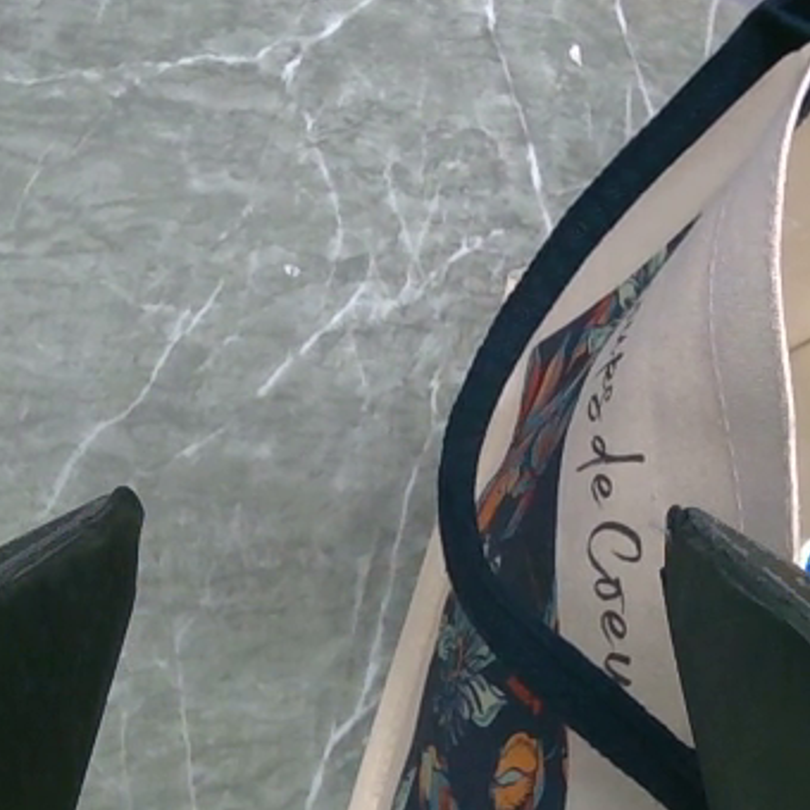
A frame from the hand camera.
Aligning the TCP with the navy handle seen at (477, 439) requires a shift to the right.
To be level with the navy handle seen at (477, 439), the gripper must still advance 9 cm.
